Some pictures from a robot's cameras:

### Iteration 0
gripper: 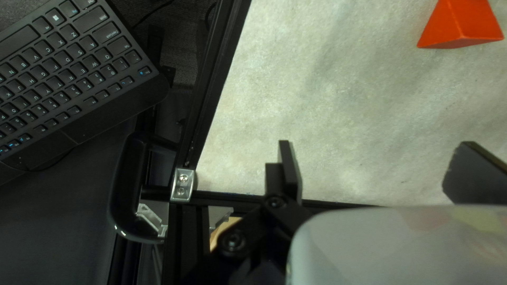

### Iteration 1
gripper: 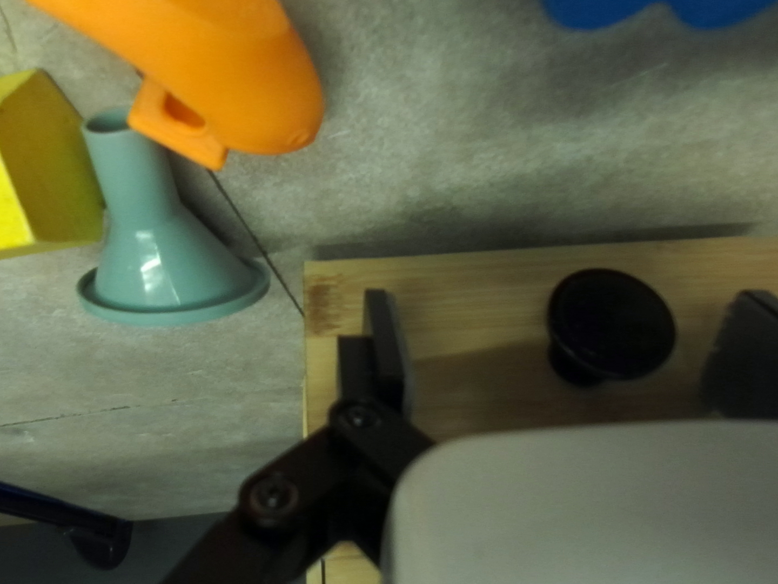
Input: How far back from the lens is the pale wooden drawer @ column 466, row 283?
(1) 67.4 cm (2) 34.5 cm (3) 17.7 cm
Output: (3) 17.7 cm
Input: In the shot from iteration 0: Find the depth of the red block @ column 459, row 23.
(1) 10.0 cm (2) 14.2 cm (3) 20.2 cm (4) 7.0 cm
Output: (3) 20.2 cm
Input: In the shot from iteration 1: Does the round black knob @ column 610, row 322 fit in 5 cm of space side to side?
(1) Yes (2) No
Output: (1) Yes
